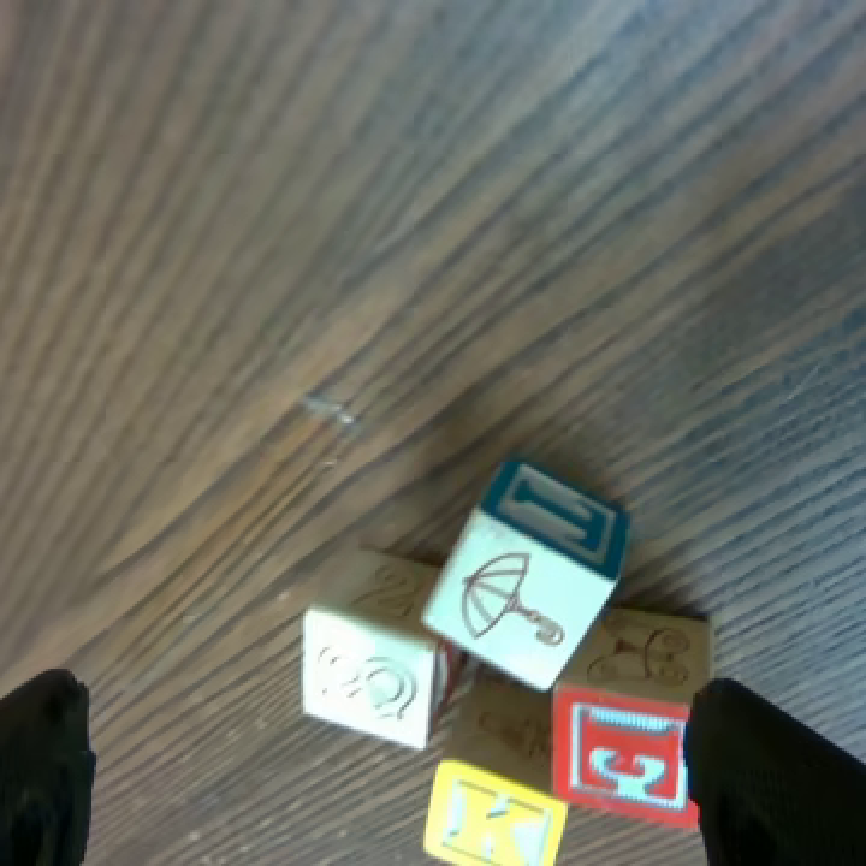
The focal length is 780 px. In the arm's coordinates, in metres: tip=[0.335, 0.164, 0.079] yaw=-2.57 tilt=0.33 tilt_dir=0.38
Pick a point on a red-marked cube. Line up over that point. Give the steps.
Red-marked cube: pixel (641, 665)
Spot straight below the gripper: (515, 497)
Gap right in the picture ~ 0.027 m
Gap up in the picture ~ -0.035 m
Picture right, in the arm's axes = (cos(yaw), sin(yaw)) = (cos(-2.57), sin(-2.57)) = (-0.841, -0.541)
Picture up, in the arm's axes = (-sin(yaw), cos(yaw)) = (0.541, -0.841)
Move = gap right * picture right + gap up * picture up = 0.027 * (-0.841, -0.541) + (-0.035) * (0.541, -0.841) = (-0.042, 0.015) m
Goal = tip + move = (0.335, 0.164) + (-0.042, 0.015) = (0.293, 0.179) m
Length of the move = sqrt((-0.042)**2 + 0.015**2) = 0.045 m
Lined up to begin with (within 0.02 m)? 0.045 >= 0.02, so no
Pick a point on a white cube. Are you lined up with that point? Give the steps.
White cube: pixel (535, 566)
Spot straight below the gripper: (515, 497)
Gap right in the picture ~ 0.006 m
Gap up in the picture ~ -0.011 m
Picture right, in the arm's axes = (cos(yaw), sin(yaw)) = (cos(-2.57), sin(-2.57)) = (-0.841, -0.541)
Picture up, in the arm's axes = (-sin(yaw), cos(yaw)) = (0.541, -0.841)
Move = gap right * picture right + gap up * picture up = 0.006 * (-0.841, -0.541) + (-0.011) * (0.541, -0.841) = (-0.011, 0.006) m
Goal = tip + move = (0.335, 0.164) + (-0.011, 0.006) = (0.324, 0.170) m
Length of the move = sqrt((-0.011)**2 + 0.006**2) = 0.013 m
Lined up (within 0.02 m)? 0.013 < 0.02, so yes
